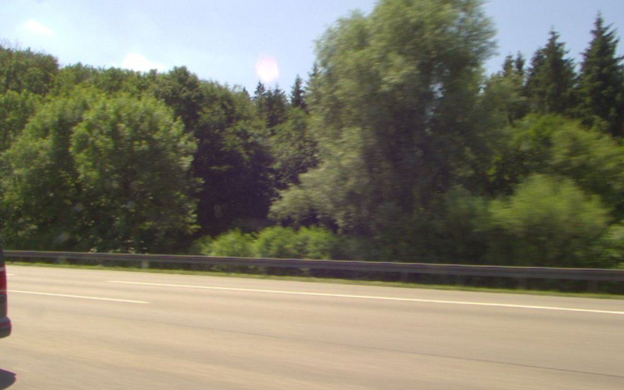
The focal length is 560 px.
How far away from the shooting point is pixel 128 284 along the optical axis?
684 inches

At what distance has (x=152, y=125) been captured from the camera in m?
36.2

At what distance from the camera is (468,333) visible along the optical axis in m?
8.37

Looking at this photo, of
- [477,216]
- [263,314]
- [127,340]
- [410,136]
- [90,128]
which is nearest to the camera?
[127,340]

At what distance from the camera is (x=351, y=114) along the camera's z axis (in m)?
30.5

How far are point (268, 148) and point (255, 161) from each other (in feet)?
5.83

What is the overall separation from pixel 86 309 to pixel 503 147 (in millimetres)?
26314

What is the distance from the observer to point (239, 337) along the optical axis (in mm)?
7868

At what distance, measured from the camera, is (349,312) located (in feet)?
35.8

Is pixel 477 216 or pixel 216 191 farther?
pixel 216 191

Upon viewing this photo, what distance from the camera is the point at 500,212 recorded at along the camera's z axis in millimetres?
22217

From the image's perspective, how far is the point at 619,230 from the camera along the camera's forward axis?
24281 millimetres

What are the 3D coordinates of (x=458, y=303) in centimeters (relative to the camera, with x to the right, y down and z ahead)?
(332, 236, 1242)

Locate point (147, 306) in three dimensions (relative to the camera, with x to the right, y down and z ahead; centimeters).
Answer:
(-346, 225, 1157)

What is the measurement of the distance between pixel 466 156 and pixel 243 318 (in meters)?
25.1

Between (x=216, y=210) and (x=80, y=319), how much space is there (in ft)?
143

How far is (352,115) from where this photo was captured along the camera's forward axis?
27.2 m

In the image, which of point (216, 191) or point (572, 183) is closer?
point (572, 183)

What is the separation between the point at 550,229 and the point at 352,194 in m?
9.10

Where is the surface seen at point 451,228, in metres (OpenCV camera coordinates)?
(6.01, 1.39, 23.85)

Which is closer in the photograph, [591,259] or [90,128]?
[591,259]

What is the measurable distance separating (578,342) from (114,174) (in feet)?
109

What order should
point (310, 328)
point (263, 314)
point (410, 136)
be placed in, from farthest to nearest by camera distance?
point (410, 136)
point (263, 314)
point (310, 328)
